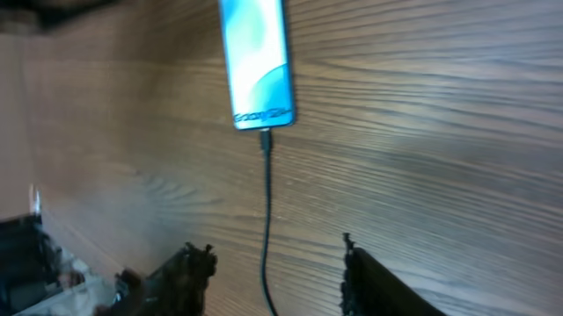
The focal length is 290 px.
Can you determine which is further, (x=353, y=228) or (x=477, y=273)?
(x=353, y=228)

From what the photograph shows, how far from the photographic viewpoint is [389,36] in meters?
0.221

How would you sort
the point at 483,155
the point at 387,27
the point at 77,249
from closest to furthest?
the point at 483,155 < the point at 387,27 < the point at 77,249

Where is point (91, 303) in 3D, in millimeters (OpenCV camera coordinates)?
(-1726, 1356, 2607)

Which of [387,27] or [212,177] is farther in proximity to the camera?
[212,177]

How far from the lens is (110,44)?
43.6cm

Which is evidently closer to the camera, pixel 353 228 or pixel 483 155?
pixel 483 155

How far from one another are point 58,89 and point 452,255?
0.707 m

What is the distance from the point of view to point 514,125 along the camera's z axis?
0.617 ft

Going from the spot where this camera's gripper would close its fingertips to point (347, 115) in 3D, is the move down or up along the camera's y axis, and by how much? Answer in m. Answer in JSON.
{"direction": "up", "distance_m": 0.071}

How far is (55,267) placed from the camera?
9.561 ft

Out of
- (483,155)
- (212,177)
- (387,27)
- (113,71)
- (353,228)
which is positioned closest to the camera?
(483,155)

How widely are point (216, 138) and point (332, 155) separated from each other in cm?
14.7

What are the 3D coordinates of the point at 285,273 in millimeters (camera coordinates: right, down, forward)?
(7, 128, 313)

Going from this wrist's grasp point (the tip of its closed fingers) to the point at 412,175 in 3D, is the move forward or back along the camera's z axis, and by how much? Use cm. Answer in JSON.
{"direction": "forward", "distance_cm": 13.3}

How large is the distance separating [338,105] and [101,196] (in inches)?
19.29

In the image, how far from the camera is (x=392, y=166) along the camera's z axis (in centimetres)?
23.5

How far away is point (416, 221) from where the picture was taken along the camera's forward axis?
231 millimetres

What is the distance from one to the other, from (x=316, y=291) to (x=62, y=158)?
1.986 ft

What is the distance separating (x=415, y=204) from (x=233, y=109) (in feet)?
0.674

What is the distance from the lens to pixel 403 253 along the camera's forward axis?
0.240m

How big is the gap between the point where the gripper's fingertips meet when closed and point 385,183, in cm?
17.1

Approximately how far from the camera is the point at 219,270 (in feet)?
1.225

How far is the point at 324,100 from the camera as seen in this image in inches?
10.17

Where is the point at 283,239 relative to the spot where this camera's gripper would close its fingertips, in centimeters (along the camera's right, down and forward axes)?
(0.5, 5.4, 21.3)

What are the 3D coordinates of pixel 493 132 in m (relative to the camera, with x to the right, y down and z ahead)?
(0.147, -0.017, 0.195)

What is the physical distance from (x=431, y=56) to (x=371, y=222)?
0.466 feet
